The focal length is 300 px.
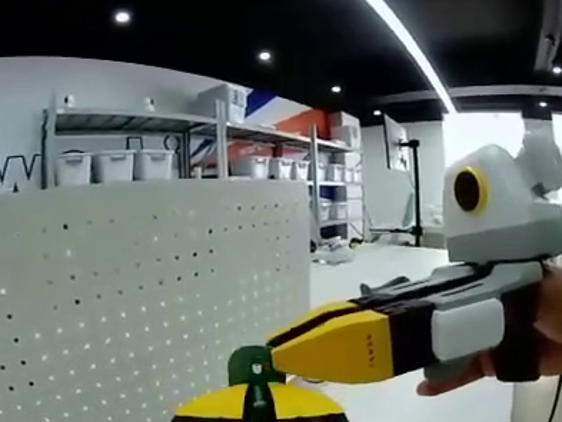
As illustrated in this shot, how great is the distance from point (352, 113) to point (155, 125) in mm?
3862

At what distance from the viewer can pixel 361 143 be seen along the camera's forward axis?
516.0 centimetres

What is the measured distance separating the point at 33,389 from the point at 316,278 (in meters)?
1.134

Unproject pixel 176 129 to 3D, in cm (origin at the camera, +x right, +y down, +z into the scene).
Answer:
(-102.0, -83.3, 282.1)

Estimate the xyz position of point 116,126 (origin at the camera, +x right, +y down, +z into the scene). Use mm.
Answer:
(-1409, -776, 2297)

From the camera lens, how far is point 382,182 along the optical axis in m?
5.251

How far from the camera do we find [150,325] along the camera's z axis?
0.309 metres

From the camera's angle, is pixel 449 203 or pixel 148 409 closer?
pixel 449 203

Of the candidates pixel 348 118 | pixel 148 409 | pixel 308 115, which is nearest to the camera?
pixel 148 409

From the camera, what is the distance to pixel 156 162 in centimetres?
218.2

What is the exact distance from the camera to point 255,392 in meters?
0.105

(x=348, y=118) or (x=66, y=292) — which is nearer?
(x=66, y=292)

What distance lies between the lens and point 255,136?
11.175ft

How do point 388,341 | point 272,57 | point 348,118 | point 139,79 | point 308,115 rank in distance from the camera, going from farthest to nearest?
1. point 348,118
2. point 308,115
3. point 272,57
4. point 139,79
5. point 388,341

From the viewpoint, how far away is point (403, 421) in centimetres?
36.8

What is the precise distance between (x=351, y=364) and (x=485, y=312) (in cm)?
6.0

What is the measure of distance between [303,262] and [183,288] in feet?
0.817

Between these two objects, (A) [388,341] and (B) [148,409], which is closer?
(A) [388,341]

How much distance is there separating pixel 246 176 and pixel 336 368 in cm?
308.0

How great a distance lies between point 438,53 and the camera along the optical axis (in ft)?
10.840

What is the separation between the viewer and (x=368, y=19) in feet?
9.030

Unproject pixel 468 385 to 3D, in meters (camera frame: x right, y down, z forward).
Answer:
(0.372, 0.316, 0.426)

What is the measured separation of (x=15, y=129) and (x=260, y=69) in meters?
3.051
